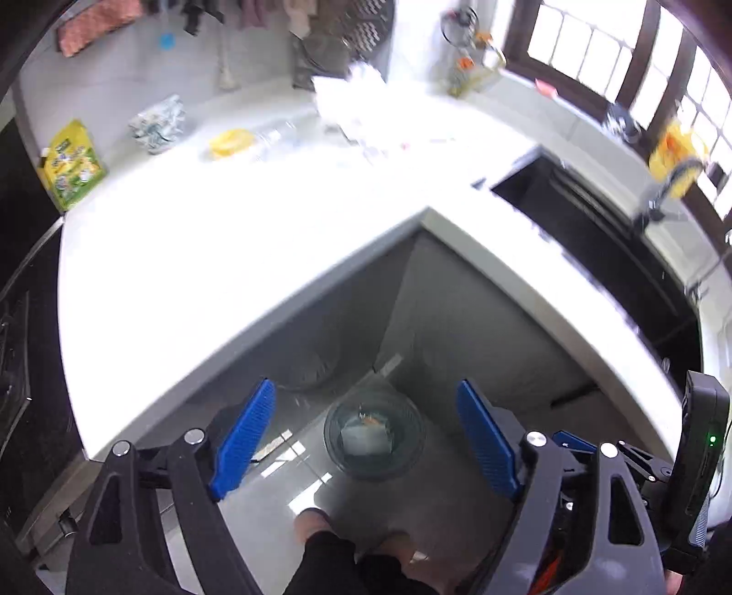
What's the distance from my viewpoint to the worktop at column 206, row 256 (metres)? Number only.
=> 0.261
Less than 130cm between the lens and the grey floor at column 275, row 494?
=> Yes
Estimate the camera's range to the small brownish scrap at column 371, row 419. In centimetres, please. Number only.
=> 90.8
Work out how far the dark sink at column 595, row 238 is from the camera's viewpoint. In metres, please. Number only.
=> 0.526
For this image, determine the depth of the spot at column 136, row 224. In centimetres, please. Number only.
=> 28.3
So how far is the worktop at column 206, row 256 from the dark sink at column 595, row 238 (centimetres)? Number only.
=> 81.3
